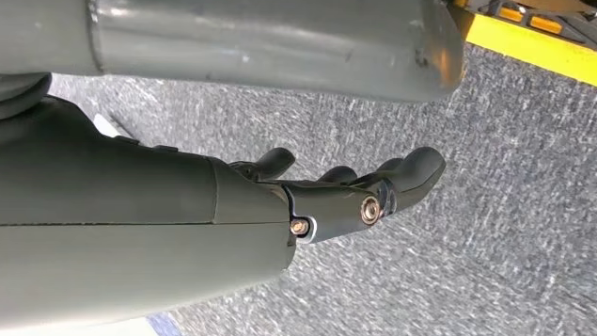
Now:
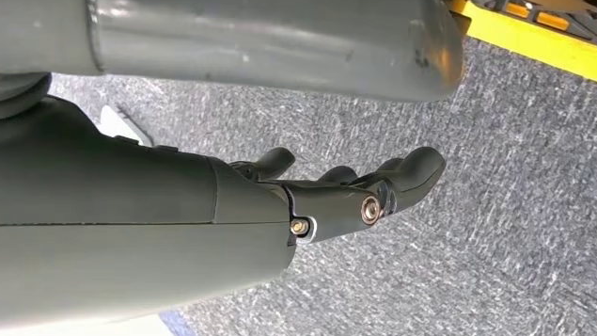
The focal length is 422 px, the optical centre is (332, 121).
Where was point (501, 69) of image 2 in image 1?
[495, 73]
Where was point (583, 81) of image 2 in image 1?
[576, 84]
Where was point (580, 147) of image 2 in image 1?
[575, 149]
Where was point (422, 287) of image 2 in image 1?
[420, 293]
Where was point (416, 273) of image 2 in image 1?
[414, 278]
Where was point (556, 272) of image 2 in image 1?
[553, 275]
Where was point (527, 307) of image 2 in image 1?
[526, 310]
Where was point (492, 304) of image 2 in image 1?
[490, 308]
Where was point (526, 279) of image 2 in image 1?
[524, 282]
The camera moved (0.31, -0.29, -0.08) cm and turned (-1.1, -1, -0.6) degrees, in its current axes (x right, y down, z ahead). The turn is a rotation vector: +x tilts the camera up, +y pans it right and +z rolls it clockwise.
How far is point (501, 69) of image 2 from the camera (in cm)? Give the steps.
Match in image 1: (495, 73)
Lens distortion: small
Corrected for the turn = (495, 73) rotated by (1.1, 1, 0.6) degrees = (504, 66)
Parallax in x = 504 − 501 = 3 px, too small to triangulate
Depth ≈ 40.9 cm
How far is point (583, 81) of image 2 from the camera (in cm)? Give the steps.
Match in image 1: (576, 84)
Lens distortion: small
Corrected for the turn = (576, 84) rotated by (1.1, 1, 0.6) degrees = (587, 78)
Parallax in x = 587 − 583 = 4 px, too small to triangulate
Depth ≈ 37.3 cm
